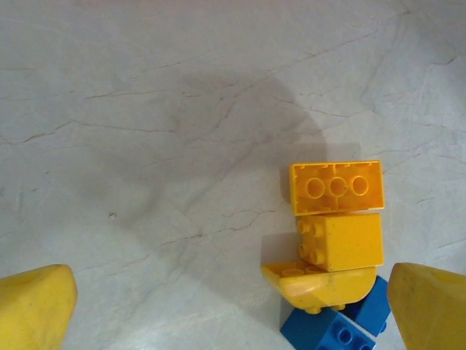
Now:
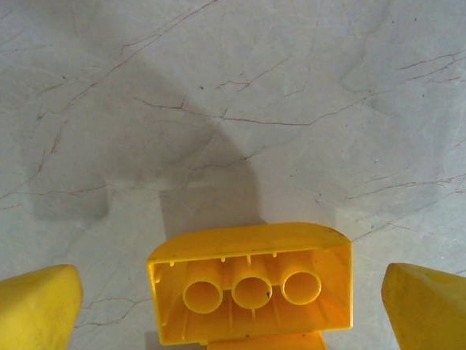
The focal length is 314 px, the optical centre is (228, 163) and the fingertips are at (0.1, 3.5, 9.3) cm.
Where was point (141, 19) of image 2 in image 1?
[276, 60]
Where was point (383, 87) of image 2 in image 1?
[377, 103]
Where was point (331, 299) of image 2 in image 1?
[373, 193]
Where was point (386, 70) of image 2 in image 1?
[378, 96]
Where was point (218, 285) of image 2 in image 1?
[322, 182]
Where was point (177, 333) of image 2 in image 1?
[303, 208]
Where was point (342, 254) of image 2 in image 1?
[376, 167]
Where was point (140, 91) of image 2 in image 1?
[273, 92]
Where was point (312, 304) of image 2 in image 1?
[365, 195]
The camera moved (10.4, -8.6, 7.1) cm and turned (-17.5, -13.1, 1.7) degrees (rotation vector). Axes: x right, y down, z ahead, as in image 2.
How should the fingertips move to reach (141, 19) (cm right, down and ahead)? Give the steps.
Match in image 1: (276, 60)
Lens distortion: small
Corrected for the turn = (276, 60) rotated by (17.5, 13.1, -1.7) degrees = (365, -79)
Disparity in x = 365 - 141 = 224 px
Pixels from centre = 365 - 228 = 137 px
Depth = (focal length · move right - pixels from centre · move ahead) / disparity = (314 · 10.4 - 137 · 7.1) / 224 = (3265.6 - 972.7) / 224 = 2292.9 / 224 = 10.2 cm
Right of the camera = (x - centre x) · depth / focal length = (141 - 228) · 10.2 / 314 = -2.8 cm
Down from the camera = (y - centre y) · depth / focal length = (19 - 163) · 10.2 / 314 = -4.7 cm
Offset = (right, down, depth) - fingertips = (-2.8, -4.7, 10.2) - (0.1, 3.5, 9.3) = (-2.9, -8.2, 0.9) cm
If I closed now, would that point be between the fingertips? no
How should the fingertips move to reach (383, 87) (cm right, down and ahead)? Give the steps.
Match in image 1: (377, 103)
Lens distortion: small
Corrected for the turn = (377, 103) rotated by (17.5, 13.1, -1.7) degrees = (503, -35)
Disparity in y = -35 - 87 = -122 px
Pixels from centre = -35 - 163 = -198 px
Depth = (focal length · move down - pixels from centre · move ahead) / disparity = (314 · (-8.6) - (-198) · 7.1) / (-122) = (-2700.4 - (-1405.8)) / (-122) = -1294.6 / (-122) = 10.6 cm
Right of the camera = (x - centre x) · depth / focal length = (383 - 228) · 10.6 / 314 = 5.2 cm
Down from the camera = (y - centre y) · depth / focal length = (87 - 163) · 10.6 / 314 = -2.6 cm
Offset = (right, down, depth) - fingertips = (5.2, -2.6, 10.6) - (0.1, 3.5, 9.3) = (5.1, -6.1, 1.3) cm
If I closed now, would that point be between the fingertips? no
